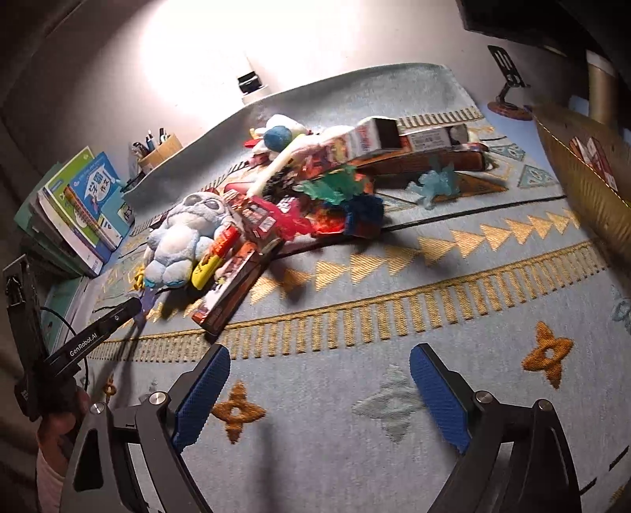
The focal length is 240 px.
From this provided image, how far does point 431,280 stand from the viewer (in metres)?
0.146

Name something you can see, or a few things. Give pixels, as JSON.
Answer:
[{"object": "gold-brown container", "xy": [584, 178]}, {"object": "phone stand", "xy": [509, 87]}]

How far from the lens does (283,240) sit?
0.210 m

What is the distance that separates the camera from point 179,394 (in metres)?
0.068

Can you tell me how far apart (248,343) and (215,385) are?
7.4 cm

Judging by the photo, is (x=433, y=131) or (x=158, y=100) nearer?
(x=433, y=131)

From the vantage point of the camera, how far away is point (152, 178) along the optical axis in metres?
0.339

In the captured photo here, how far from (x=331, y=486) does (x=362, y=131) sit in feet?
0.622

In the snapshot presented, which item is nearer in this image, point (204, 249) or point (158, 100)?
point (204, 249)

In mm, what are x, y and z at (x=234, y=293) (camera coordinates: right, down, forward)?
(-66, 13, 183)

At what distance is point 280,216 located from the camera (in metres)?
0.182

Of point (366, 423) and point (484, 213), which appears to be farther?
point (484, 213)

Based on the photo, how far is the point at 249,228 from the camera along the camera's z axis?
0.591 ft

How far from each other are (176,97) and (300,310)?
18.33 inches

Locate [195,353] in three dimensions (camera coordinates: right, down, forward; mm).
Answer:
(-100, 62, 173)

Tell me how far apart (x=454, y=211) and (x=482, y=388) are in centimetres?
13.8

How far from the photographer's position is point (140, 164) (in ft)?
1.066

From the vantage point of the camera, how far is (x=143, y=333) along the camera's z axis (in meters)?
0.212
